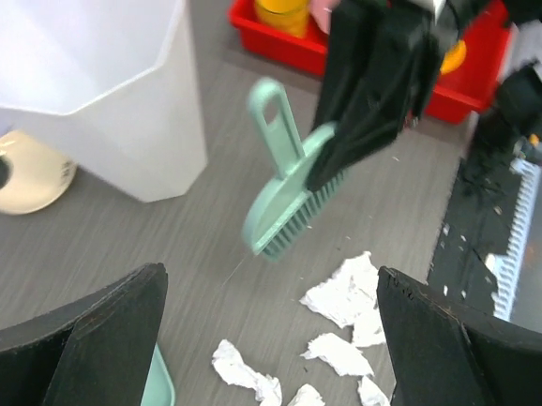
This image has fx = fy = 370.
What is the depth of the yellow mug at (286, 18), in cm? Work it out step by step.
True size ≈ 8.6 cm
Opposite edges: (258, 18), (308, 18)
Apparent size = 308 − 258 = 50 px
Distance from the camera = focal length × true size ÷ apparent size = 370 × 8.6 ÷ 50 = 63.6 cm
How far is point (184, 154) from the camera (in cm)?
48.9
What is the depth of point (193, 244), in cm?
56.1
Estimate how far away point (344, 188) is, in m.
0.59
